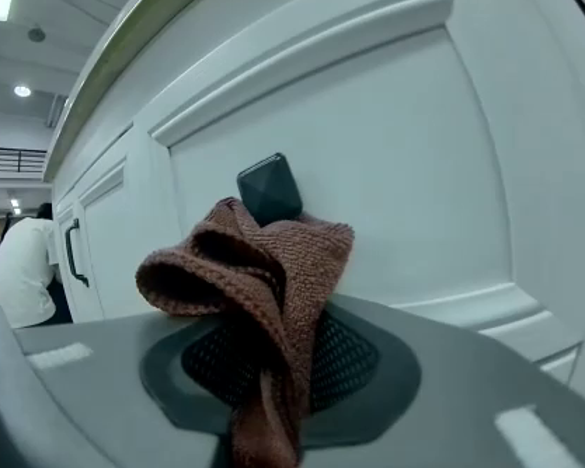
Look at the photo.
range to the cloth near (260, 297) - 8.4 cm
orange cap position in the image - orange cap not visible
